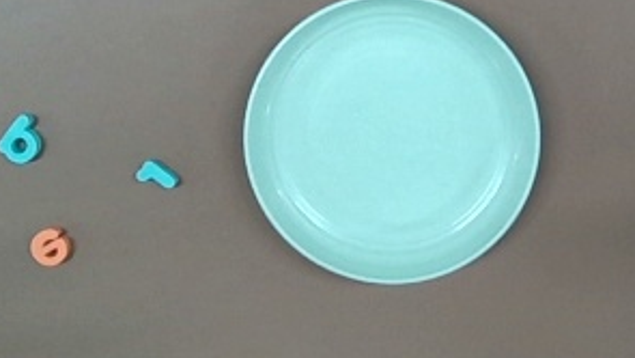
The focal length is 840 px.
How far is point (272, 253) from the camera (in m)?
0.596
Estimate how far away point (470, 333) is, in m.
0.603
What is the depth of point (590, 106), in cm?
58.5
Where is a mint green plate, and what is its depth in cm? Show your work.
Pixel: (390, 117)
Opposite edges: (244, 139), (539, 139)
Size in the image = 539 − 244 = 295 px
Physical size ≈ 20.0 cm
Distance = focal length × physical size / size in the image = 840 × 20.0 / 295 = 56.9 cm
